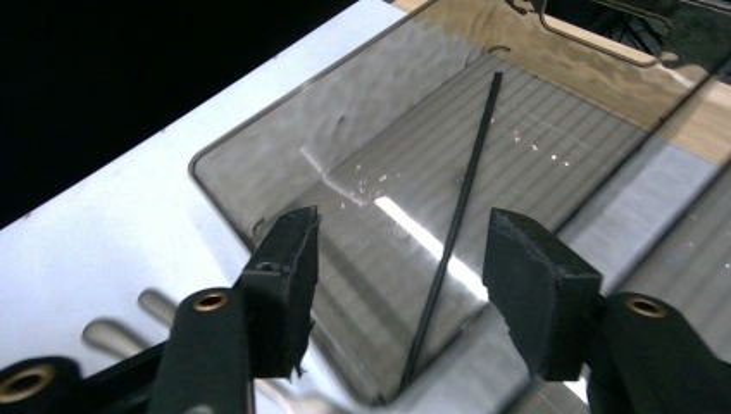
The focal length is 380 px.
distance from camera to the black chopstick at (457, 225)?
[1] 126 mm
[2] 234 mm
[2]
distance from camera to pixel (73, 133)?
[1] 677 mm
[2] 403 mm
[2]
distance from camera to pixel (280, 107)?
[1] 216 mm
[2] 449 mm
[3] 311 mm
[1]
